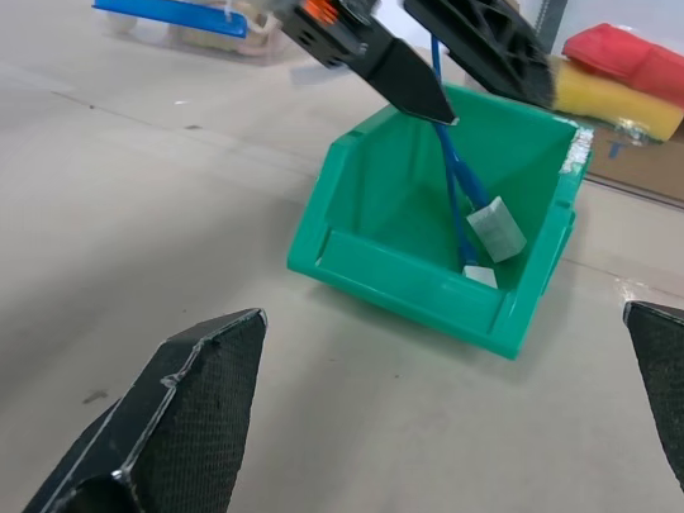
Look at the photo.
Prompt: Report the depth value at the white coupler. (in mm)
Response: 289 mm

Prompt: Jaw opening for the white coupler in mm?
Response: 23 mm

